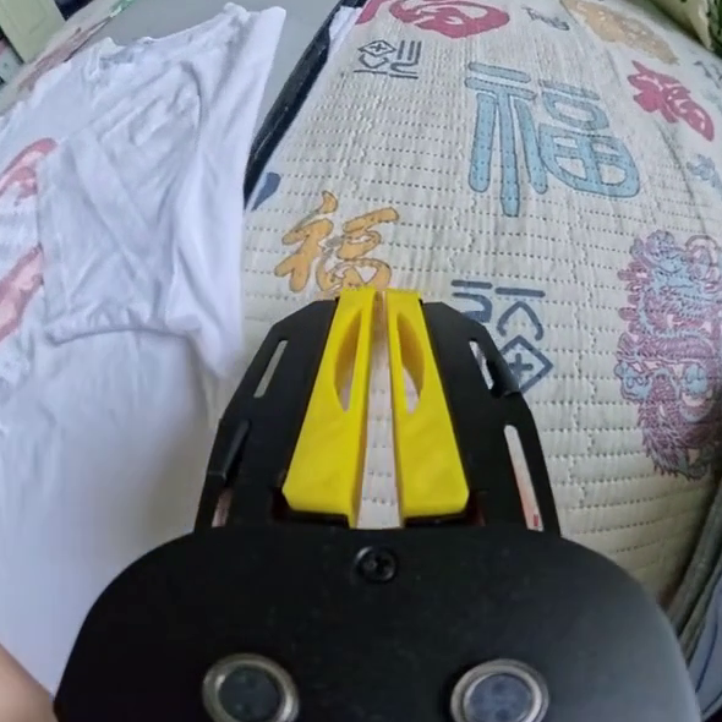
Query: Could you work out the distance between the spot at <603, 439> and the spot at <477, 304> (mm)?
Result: 91 mm
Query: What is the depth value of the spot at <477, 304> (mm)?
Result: 156 mm
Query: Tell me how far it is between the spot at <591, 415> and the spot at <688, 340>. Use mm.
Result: 86 mm
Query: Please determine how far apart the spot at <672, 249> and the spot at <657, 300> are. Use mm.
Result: 47 mm
